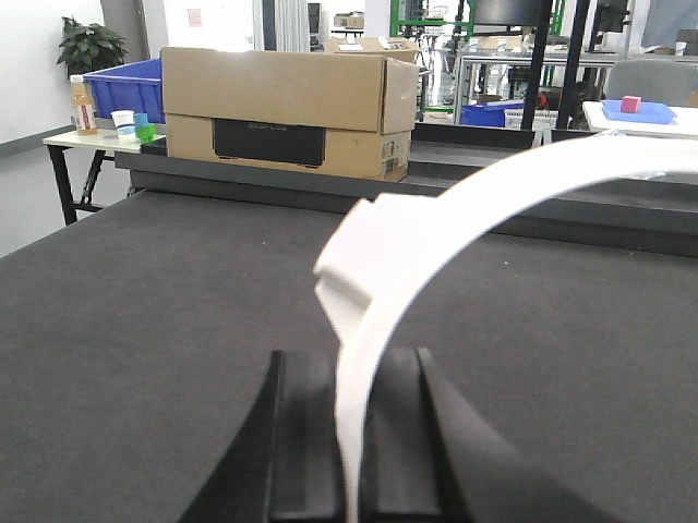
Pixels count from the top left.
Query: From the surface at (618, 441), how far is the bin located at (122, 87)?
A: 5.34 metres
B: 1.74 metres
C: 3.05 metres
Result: B
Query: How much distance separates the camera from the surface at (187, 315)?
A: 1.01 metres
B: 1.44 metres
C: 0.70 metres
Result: C
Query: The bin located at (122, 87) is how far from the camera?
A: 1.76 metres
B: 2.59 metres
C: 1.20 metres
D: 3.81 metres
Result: A
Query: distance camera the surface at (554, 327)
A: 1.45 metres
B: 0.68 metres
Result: B
